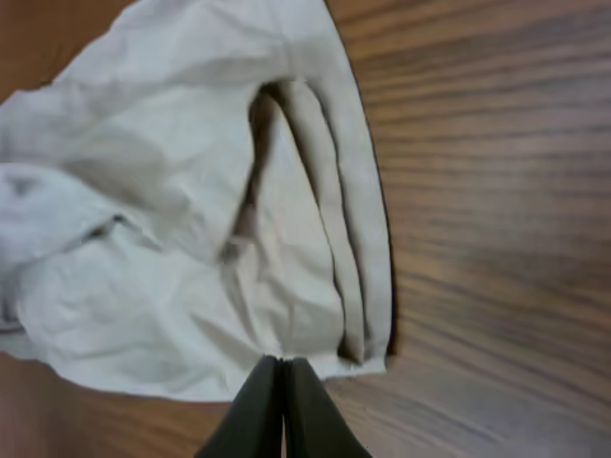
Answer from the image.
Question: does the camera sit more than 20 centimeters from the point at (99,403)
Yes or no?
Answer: Yes.

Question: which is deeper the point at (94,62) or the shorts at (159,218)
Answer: The more distant is the point at (94,62).

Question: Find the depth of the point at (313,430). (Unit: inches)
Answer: Approximately 2.4 inches.

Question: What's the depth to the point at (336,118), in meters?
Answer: Estimated at 0.214 meters.

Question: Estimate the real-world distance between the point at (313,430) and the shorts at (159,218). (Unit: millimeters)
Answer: Around 210 millimeters, point to point.

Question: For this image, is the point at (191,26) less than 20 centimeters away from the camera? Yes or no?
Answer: No.

